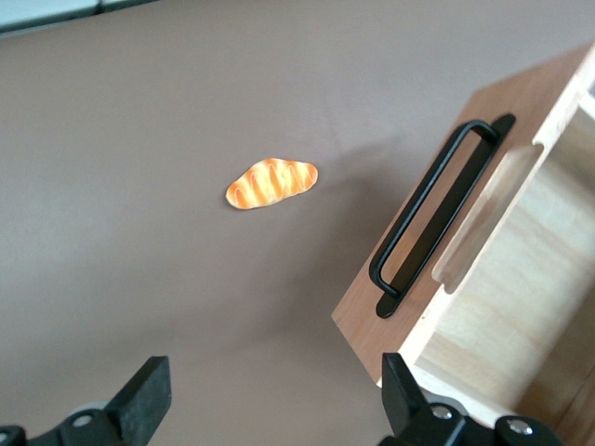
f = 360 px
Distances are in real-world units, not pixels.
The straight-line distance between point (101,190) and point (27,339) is 9.3 inches.
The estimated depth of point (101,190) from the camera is 19.6 inches.
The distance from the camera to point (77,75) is 18.8 inches.
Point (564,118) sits 10.3 inches from the camera.
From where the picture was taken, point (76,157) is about 19.2 inches away.
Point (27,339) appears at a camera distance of 19.8 inches.
